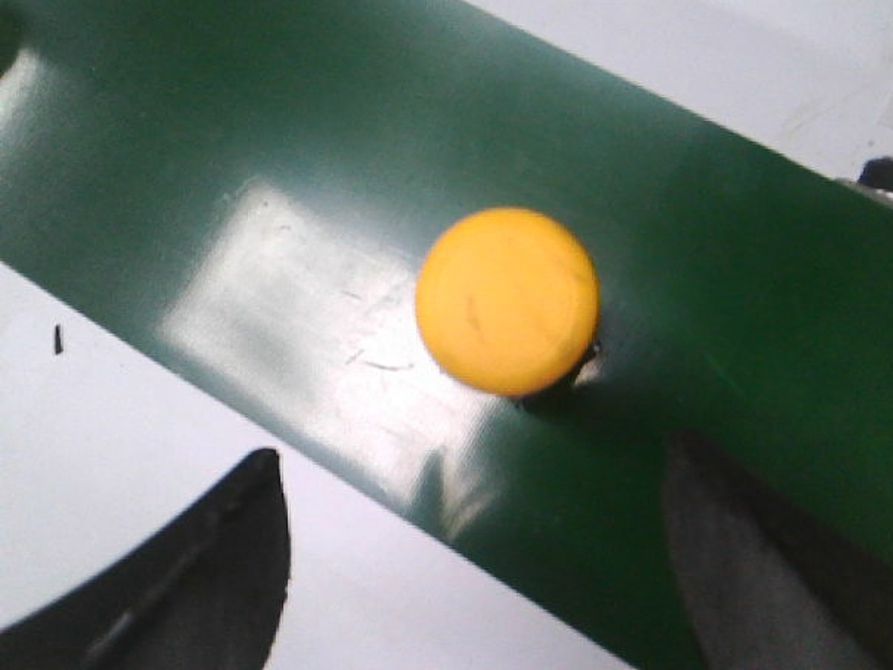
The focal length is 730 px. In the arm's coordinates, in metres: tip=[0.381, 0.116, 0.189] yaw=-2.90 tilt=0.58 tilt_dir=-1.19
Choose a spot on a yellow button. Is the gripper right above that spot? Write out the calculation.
Yellow button: at (507, 285)
Spot straight below the gripper: (516, 478)
Gap right in the picture ~ 0.004 m
Gap up in the picture ~ 0.037 m
Picture right, in the arm's axes = (cos(yaw), sin(yaw)) = (cos(-2.90), sin(-2.90)) = (-0.971, -0.239)
Picture up, in the arm's axes = (-sin(yaw), cos(yaw)) = (0.239, -0.971)
Move = gap right * picture right + gap up * picture up = 0.004 * (-0.971, -0.239) + 0.037 * (0.239, -0.971) = (0.005, -0.037) m
New position = tip + move = (0.381, 0.116) + (0.005, -0.037) = (0.386, 0.079) m
Distance to move = sqrt(0.005**2 + (-0.037)**2) = 0.037 m
Lined up (within 0.02 m)? 0.037 >= 0.02, so no
